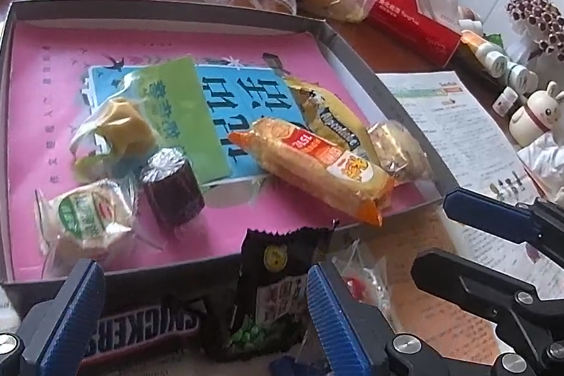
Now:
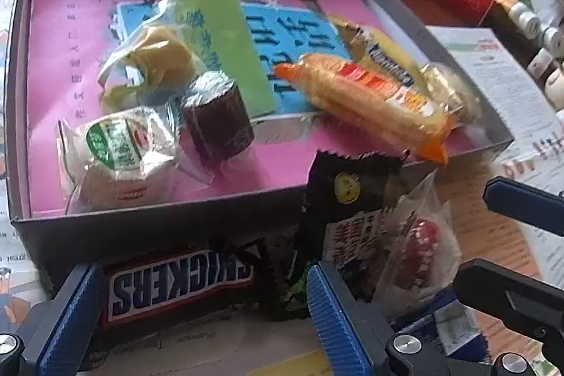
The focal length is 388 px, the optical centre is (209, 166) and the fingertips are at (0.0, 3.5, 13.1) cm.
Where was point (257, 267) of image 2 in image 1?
[203, 319]
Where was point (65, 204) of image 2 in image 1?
[42, 264]
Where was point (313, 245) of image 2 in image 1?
[248, 303]
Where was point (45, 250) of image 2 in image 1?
[26, 303]
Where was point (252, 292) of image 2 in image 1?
[198, 339]
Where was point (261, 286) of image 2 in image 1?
[207, 334]
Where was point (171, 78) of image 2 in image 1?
[134, 149]
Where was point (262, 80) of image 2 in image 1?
[217, 147]
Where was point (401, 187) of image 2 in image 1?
[330, 252]
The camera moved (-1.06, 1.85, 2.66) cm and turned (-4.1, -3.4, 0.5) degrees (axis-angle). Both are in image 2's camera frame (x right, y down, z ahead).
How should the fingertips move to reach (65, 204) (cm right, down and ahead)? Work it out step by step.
Match in image 1: (42, 264)
Lens distortion: too large to triangulate
Estimated depth ~ 14.3 cm
Right of the camera ~ -5.6 cm
Down from the camera ~ 1.5 cm
From the fingertips = (right, down, depth) - fingertips = (-5.6, 1.5, 14.3) - (0.0, 3.5, 13.1) = (-5.6, -2.0, 1.2) cm
Is that point where the fingertips would close? no
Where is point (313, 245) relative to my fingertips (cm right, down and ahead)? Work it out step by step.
Match in image 1: (248, 303)
Lens distortion: small
With the camera's turn undone = (248, 303) rotated by (4.1, 3.4, -0.5) degrees = (271, 273)
Shift in x = 271 - 313 = -42 px
Pixels from centre = 271 - 209 = 62 px
Depth = (focal length * move right - pixels from centre * move ahead) / shift = (388 * (-1.06) - 62 * 2.66) / (-42) = (-411.28 - 164.92) / (-42) = -576.2 / (-42) = 13.7 cm
Right of the camera ~ 3.8 cm
Down from the camera ~ 2.9 cm
From the fingertips = (right, down, depth) - fingertips = (3.8, 2.9, 13.7) - (0.0, 3.5, 13.1) = (3.8, -0.6, 0.6) cm
Is that point where the fingertips would close? maybe
